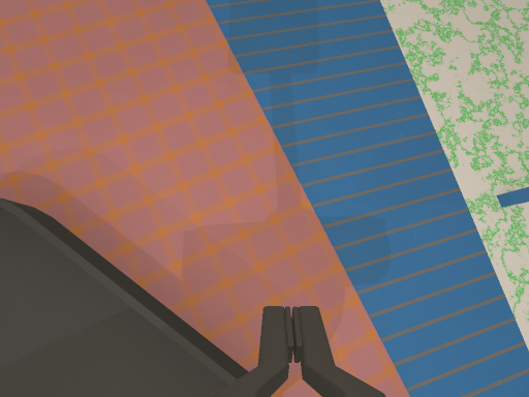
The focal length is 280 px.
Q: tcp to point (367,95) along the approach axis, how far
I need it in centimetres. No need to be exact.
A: about 15 cm
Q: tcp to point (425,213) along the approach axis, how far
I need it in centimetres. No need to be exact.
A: about 9 cm
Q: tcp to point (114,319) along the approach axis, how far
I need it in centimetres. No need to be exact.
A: about 2 cm
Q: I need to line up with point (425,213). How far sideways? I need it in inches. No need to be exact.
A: right: 4 in
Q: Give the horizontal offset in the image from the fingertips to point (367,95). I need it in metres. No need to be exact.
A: right: 0.07 m
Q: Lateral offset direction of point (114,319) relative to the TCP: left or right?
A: left
